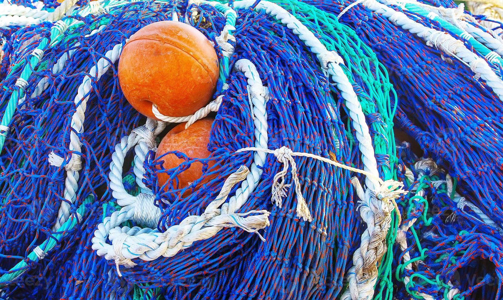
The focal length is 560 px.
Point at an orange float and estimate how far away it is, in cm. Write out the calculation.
Location: (168, 69)
Endpoints: (119, 67), (218, 71)
Size in the image = √((218 − 119)² + (71 − 67)²) = 99 px
True size ≈ 19.5 cm
Distance from the camera = focal length × true size / size in the image = 560 × 19.5 / 99 = 110.3 cm
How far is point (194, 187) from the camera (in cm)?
110.0
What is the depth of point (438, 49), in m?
1.282
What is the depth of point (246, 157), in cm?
109.9
